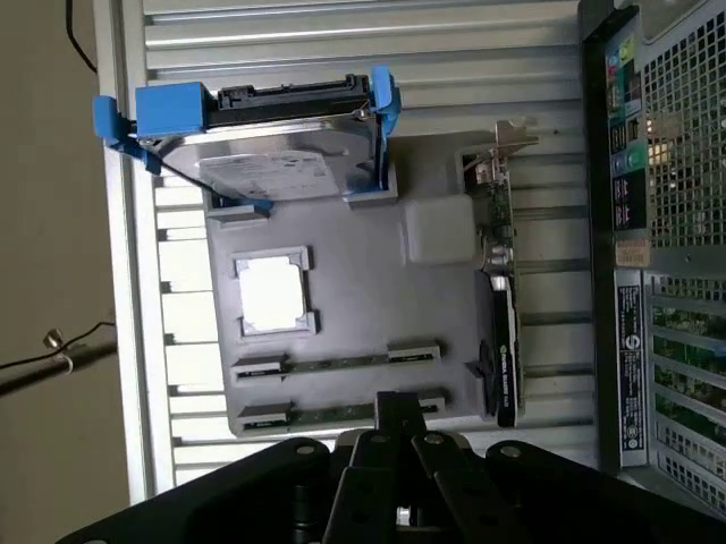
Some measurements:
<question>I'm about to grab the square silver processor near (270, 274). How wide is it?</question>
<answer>Approx. 4.6 cm</answer>
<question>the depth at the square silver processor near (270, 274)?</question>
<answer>Approx. 31.3 cm</answer>
